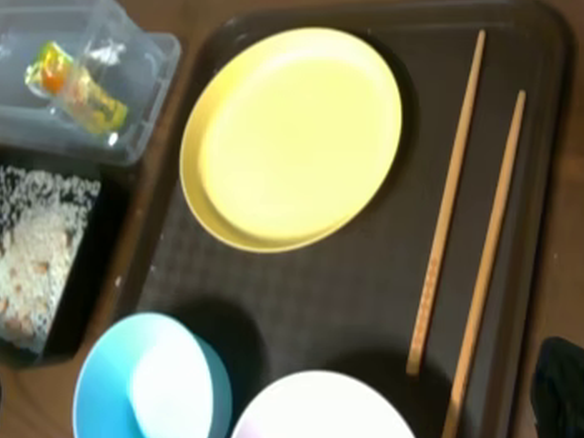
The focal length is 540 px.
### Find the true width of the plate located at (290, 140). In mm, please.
approx. 185 mm

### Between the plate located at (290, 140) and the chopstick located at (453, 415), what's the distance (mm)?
approx. 222 mm

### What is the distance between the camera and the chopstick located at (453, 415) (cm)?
approx. 30.8 cm

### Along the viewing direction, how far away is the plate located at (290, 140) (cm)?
approx. 42.6 cm

